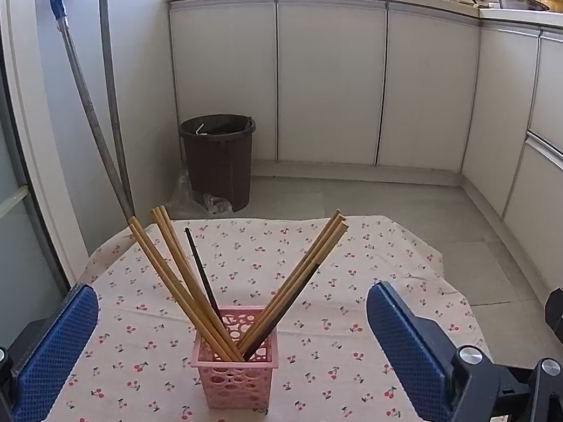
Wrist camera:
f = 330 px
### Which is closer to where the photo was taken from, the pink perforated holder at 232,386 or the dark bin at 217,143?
The pink perforated holder, by the look of it.

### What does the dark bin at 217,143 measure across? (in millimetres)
Approximately 216 millimetres.

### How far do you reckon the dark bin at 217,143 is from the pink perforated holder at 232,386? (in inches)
Roughly 32.2 inches.

